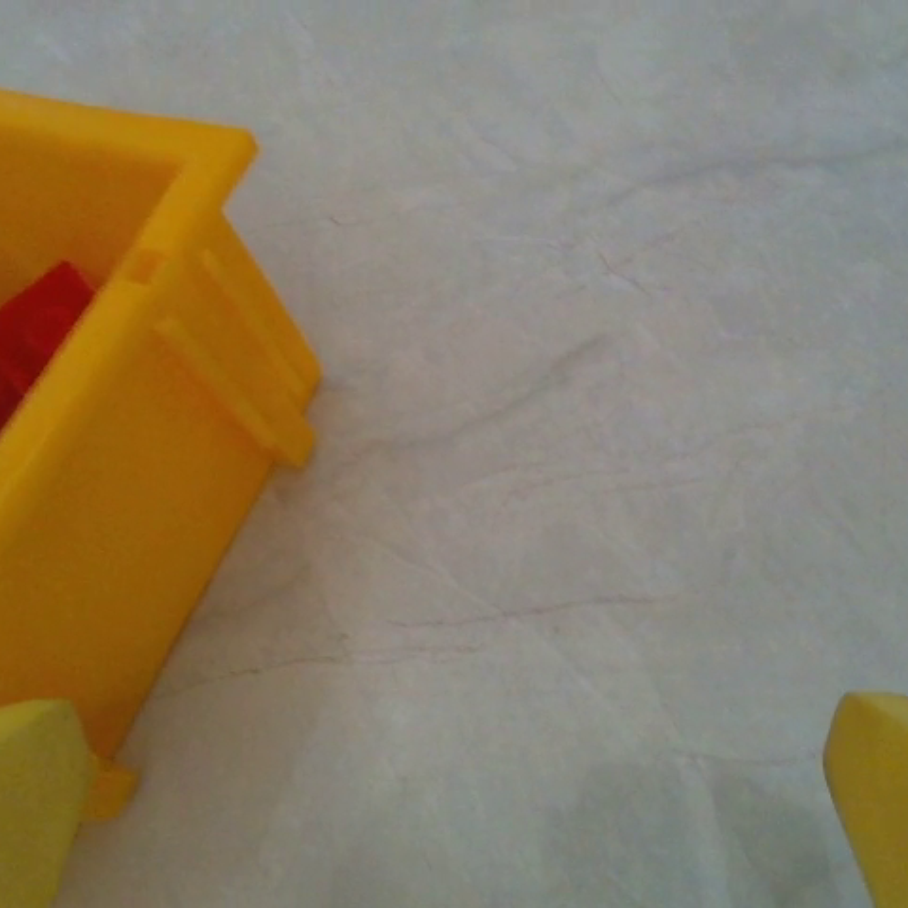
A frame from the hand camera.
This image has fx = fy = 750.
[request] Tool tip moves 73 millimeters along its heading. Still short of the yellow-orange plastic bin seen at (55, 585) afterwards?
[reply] no
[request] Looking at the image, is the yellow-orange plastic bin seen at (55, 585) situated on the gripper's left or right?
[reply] left
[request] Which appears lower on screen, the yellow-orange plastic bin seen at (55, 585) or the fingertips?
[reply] the fingertips
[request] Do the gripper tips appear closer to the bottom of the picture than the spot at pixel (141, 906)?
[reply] no
